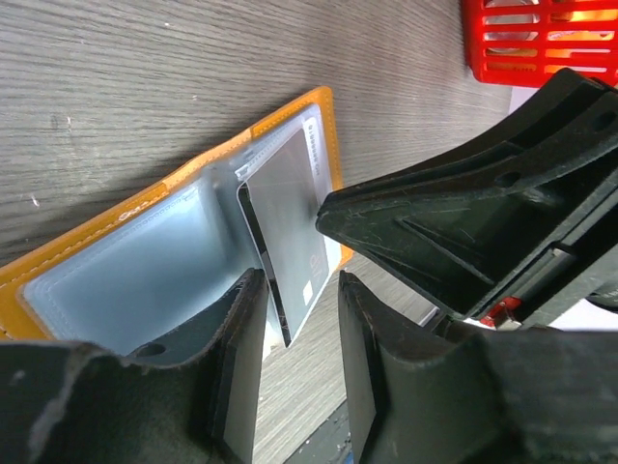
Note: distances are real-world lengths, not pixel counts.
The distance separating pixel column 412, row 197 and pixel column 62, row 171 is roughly 12.1cm.
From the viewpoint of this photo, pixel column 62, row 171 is 10.4cm away.
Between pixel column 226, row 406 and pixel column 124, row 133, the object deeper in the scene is pixel column 124, row 133.
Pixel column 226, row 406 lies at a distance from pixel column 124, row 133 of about 8.7cm.
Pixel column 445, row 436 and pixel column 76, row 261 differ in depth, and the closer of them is pixel column 445, row 436.
